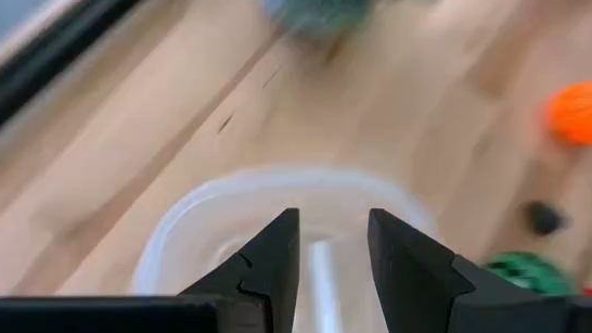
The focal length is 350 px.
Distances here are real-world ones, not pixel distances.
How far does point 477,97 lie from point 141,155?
26.6 centimetres

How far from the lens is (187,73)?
254mm

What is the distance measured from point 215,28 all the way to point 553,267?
30.3 centimetres

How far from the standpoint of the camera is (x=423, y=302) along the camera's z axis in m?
0.07

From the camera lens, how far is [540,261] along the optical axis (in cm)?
24.6

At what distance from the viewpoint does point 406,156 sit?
26.6 cm

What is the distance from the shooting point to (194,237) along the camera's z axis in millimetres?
236

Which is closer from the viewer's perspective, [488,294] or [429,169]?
[488,294]

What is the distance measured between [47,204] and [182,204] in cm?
8.4

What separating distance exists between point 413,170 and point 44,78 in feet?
0.85

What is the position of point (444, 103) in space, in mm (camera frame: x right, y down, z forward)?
(121, -51, 281)

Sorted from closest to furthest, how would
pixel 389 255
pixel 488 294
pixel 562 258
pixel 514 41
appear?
pixel 488 294 < pixel 389 255 < pixel 562 258 < pixel 514 41

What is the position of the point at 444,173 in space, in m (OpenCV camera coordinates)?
(0.115, 0.005, 0.268)

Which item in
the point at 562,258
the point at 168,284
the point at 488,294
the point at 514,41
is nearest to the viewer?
the point at 488,294

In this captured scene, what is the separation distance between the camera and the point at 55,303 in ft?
0.12

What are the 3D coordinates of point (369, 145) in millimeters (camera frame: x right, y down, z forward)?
(55, -16, 263)

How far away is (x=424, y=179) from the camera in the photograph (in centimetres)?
26.5

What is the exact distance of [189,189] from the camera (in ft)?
0.79

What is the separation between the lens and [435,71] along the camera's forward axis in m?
0.29

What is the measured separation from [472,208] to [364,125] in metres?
0.10

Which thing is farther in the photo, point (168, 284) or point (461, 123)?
point (461, 123)

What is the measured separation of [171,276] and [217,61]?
6.01 inches

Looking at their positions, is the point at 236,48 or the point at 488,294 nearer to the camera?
the point at 488,294
